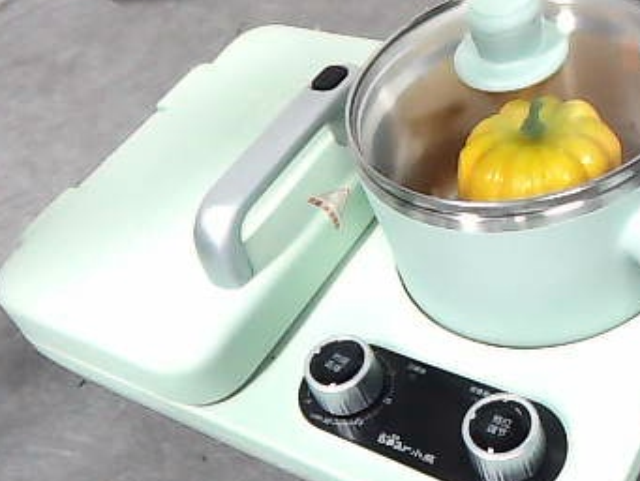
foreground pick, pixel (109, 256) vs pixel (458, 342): pixel (458, 342)
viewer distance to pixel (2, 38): 90 cm
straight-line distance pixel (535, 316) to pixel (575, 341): 3 cm
